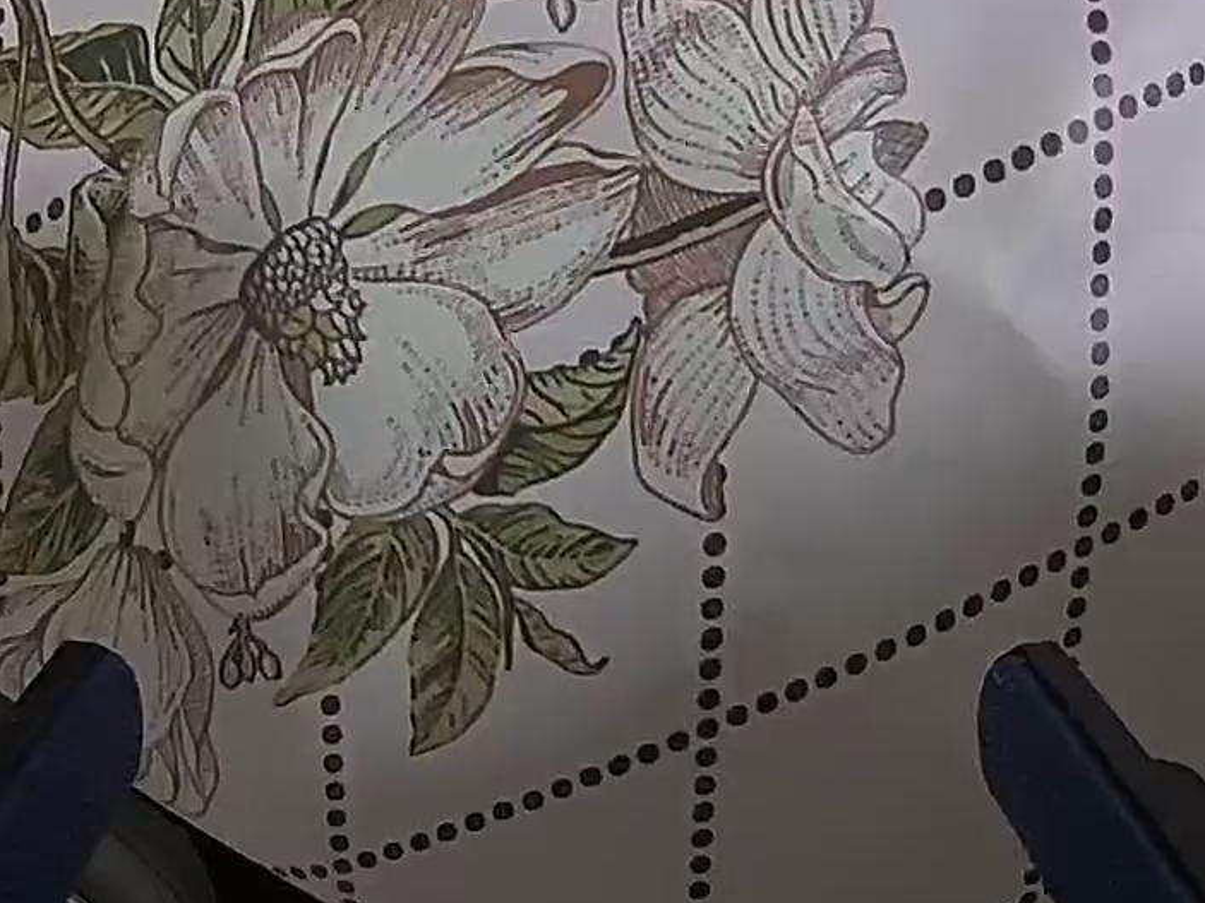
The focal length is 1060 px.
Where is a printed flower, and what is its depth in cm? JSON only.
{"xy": [761, 74], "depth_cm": 13.8}
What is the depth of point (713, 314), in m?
0.14
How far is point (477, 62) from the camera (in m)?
0.14
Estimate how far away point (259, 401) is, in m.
0.15
